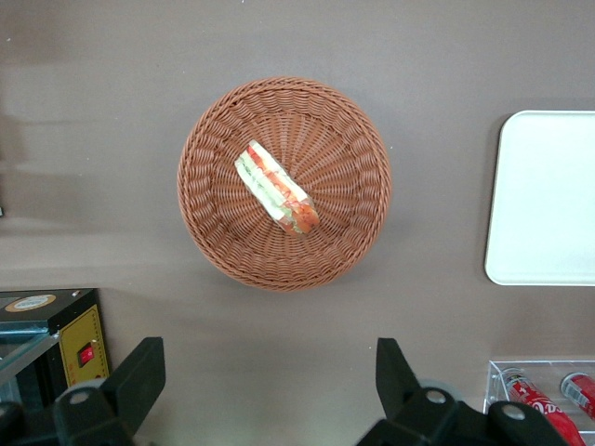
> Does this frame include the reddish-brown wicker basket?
Yes
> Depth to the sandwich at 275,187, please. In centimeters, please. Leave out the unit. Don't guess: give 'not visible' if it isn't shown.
44.1
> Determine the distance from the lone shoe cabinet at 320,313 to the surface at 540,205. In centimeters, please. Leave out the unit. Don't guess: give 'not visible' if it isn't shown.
not visible
